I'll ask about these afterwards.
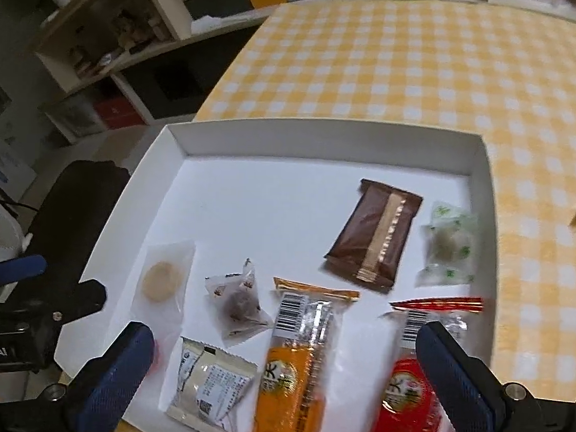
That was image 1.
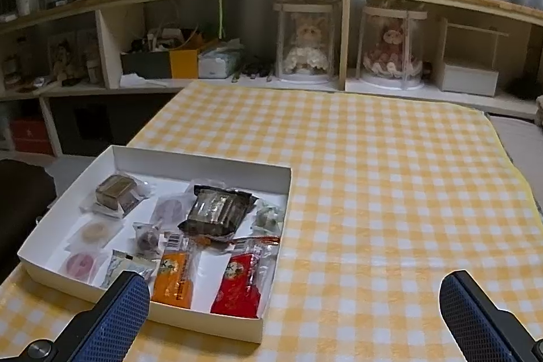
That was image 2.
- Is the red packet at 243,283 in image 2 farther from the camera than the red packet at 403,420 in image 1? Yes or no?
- Yes.
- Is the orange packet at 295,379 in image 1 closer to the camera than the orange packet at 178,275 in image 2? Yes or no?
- Yes.
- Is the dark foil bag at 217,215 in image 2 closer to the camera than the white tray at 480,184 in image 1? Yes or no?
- No.
